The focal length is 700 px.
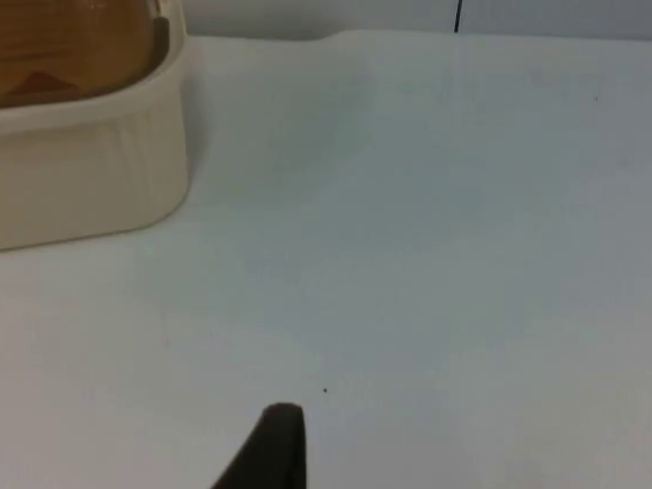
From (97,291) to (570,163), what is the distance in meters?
0.399

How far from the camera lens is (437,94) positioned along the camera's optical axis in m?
0.680

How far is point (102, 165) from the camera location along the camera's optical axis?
0.484 metres

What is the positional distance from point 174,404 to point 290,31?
470 millimetres

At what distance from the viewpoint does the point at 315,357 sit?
468 millimetres

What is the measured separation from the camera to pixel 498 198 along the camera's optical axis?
0.577m

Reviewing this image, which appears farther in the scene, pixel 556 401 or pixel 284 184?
pixel 284 184

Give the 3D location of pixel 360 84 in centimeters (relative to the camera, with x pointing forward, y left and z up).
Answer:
(69.2, -3.4, 15.6)

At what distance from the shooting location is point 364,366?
0.463 m

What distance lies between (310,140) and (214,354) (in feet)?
0.780

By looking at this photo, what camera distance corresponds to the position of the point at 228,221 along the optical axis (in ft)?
1.828

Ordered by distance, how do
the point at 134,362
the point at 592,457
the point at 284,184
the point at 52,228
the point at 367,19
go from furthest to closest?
the point at 367,19 > the point at 284,184 > the point at 52,228 > the point at 134,362 > the point at 592,457

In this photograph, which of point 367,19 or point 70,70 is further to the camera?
point 367,19

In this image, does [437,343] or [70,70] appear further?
[437,343]

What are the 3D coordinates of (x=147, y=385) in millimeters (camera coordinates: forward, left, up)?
(453, 114, -90)

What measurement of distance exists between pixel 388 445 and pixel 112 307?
0.215 metres

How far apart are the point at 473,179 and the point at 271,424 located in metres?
0.512

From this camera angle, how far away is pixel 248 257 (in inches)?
20.86

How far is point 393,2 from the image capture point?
0.741 meters

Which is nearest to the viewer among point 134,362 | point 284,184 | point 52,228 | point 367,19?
point 134,362

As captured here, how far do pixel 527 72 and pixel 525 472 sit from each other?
0.432 m

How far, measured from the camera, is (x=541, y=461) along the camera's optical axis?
417 millimetres

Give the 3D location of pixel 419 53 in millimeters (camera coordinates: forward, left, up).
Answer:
(729, -96, 195)
